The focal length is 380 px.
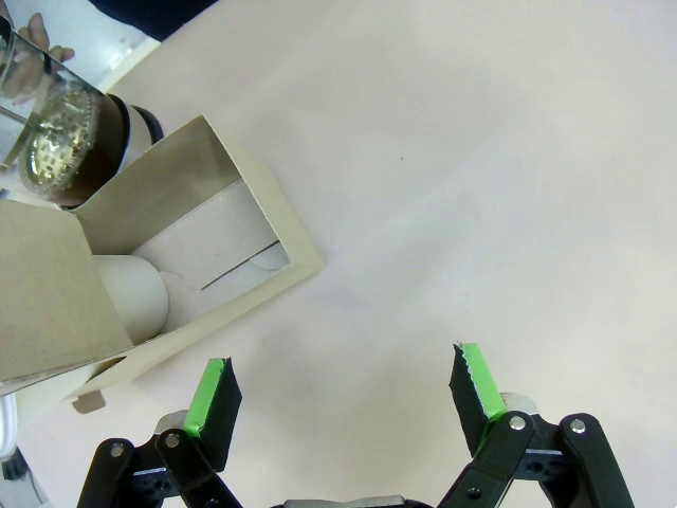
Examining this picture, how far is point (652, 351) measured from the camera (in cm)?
20.5

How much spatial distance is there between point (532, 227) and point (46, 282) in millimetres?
269

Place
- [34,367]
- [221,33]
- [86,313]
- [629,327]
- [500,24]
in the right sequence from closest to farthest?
[34,367] < [86,313] < [629,327] < [500,24] < [221,33]

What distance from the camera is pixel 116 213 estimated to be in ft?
0.654

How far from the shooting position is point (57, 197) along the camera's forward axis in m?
0.202

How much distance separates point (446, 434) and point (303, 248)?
0.491 feet

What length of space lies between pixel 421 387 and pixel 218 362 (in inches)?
5.66

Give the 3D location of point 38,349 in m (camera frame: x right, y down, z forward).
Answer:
(-0.109, 0.033, 0.106)

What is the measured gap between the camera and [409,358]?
0.231 metres

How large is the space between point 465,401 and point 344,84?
0.222 metres

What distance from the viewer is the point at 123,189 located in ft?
0.598

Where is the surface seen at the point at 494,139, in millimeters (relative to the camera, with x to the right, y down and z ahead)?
(105, -81, 234)

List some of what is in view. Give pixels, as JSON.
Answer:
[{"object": "carrier", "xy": [255, 180]}]

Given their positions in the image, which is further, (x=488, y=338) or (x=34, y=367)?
(x=488, y=338)

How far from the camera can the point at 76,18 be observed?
1495 millimetres

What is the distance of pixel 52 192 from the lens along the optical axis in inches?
7.62

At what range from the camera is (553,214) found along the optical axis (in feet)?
0.737

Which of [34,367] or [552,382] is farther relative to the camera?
[552,382]
